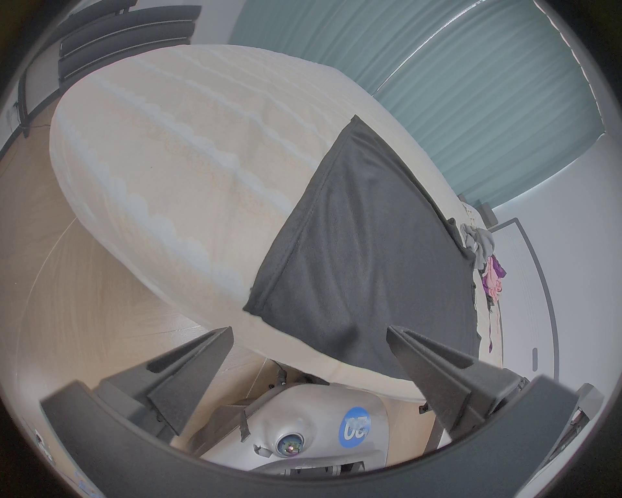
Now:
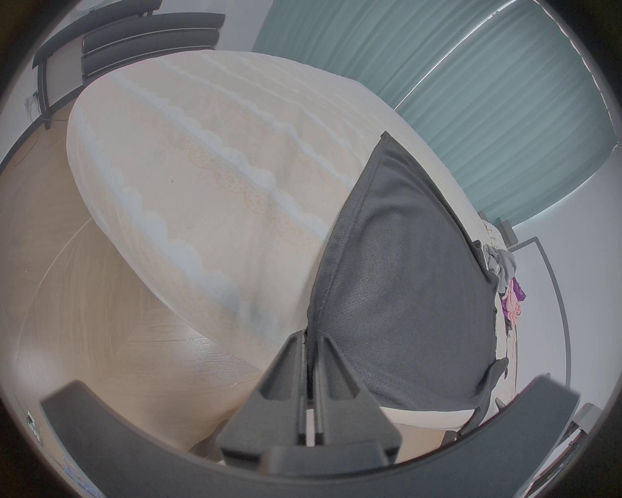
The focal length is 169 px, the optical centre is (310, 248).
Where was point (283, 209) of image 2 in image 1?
[246, 185]
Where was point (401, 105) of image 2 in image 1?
[380, 91]
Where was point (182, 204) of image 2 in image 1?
[160, 185]
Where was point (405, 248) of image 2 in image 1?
[366, 219]
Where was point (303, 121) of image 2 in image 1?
[269, 108]
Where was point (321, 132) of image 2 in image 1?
[287, 118]
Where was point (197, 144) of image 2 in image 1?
[171, 135]
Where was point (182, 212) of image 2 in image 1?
[159, 192]
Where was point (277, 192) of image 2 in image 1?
[241, 171]
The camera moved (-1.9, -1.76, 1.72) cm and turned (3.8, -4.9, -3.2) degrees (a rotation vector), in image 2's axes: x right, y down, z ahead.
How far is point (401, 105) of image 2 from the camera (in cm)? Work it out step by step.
Same point in image 1: (380, 91)
Lens distortion: too large to triangulate
Depth by eye ≈ 104.6 cm
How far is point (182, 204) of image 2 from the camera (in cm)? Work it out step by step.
Same point in image 1: (160, 185)
Lens distortion: too large to triangulate
Depth by eye ≈ 8.8 cm
